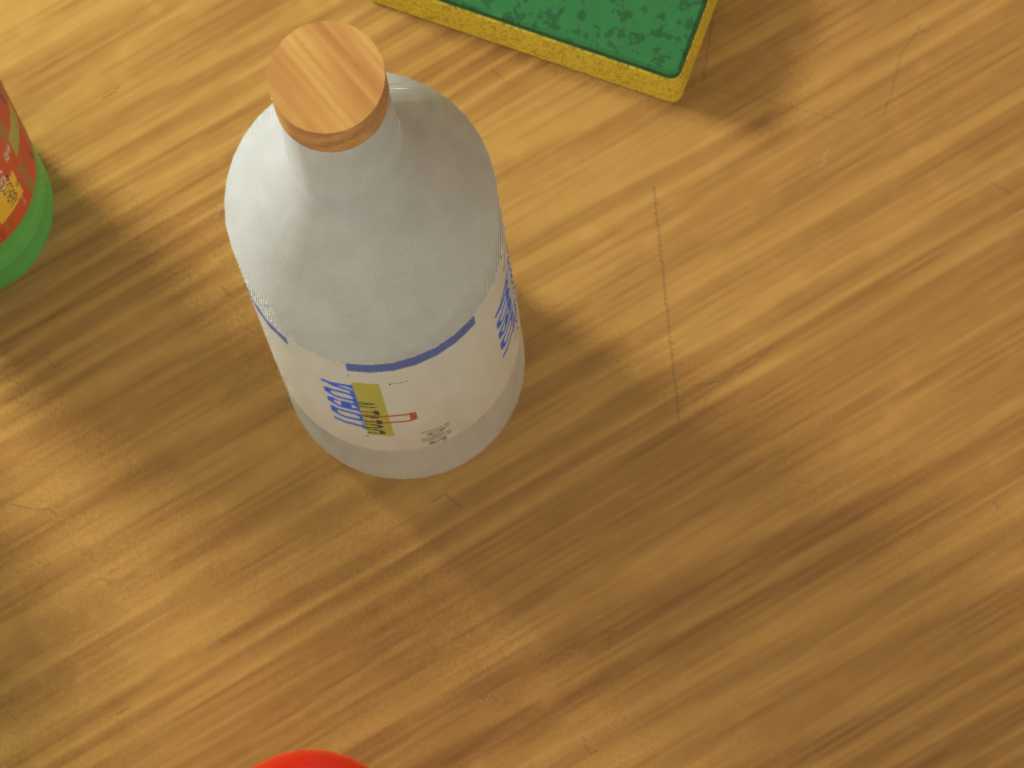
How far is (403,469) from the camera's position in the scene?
1461mm

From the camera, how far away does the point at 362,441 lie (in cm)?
142.9

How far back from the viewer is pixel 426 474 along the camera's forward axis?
4.828ft

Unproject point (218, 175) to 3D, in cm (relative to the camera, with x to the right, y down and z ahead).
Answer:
(-9.4, -6.7, 150.1)

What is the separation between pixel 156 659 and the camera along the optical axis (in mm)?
1465

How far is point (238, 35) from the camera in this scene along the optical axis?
1512 mm

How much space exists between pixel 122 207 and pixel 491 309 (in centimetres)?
19.4

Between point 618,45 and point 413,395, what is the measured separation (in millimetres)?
161

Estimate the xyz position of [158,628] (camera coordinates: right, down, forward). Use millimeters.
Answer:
(-111, 76, 1467)

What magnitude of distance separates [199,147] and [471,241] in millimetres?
234

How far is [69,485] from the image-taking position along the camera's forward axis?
4.853ft

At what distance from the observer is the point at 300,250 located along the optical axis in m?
1.272

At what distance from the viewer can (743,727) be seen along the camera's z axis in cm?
145.2

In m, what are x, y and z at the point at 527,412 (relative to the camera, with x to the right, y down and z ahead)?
(0.005, 0.009, 1.478)

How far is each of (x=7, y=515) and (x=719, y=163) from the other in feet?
0.826

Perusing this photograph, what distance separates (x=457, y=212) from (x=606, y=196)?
218 millimetres

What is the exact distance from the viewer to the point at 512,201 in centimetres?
149.5

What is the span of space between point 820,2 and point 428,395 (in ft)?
0.717
